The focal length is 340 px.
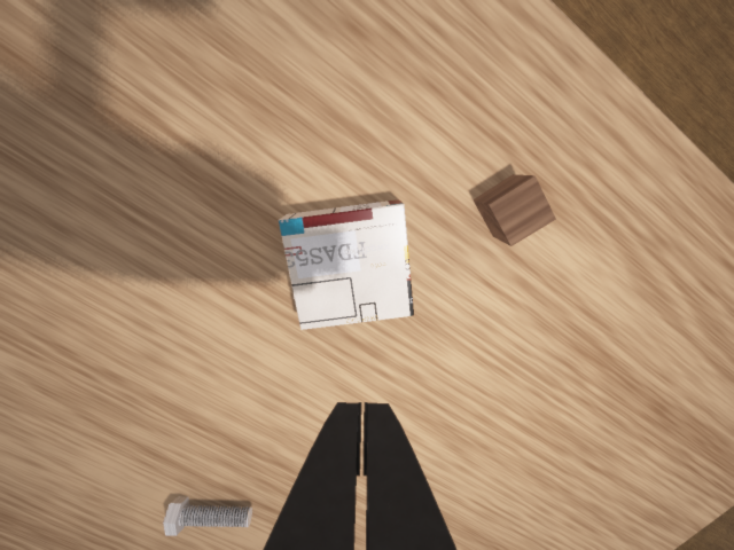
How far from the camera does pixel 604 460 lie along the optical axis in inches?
12.45

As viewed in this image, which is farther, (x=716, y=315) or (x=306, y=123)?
(x=716, y=315)

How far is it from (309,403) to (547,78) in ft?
0.965

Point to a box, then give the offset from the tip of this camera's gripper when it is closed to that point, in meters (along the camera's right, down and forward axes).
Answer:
[349, 264], offset (-0.010, -0.056, 0.104)

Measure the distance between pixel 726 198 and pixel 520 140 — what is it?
0.522 ft

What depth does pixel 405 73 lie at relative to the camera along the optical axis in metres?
0.216

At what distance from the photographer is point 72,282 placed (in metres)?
0.252

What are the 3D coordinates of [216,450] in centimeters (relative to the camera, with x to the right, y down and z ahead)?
(-13.3, 15.5, 30.2)

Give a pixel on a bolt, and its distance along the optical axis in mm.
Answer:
[203, 516], 303 mm

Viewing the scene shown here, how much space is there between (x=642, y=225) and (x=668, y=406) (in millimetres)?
171

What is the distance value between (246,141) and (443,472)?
0.321 meters

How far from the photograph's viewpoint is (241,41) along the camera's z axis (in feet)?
0.683

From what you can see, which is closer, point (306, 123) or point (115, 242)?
point (306, 123)

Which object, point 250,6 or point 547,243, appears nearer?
point 250,6

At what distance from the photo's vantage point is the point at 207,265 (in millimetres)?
250

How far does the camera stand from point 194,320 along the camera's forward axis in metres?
0.263

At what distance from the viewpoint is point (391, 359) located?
0.912ft

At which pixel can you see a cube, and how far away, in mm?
[515, 209], 212 mm

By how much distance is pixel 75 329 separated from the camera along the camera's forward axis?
26.3 centimetres

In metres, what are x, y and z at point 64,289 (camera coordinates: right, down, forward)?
(-0.223, 0.011, 0.253)
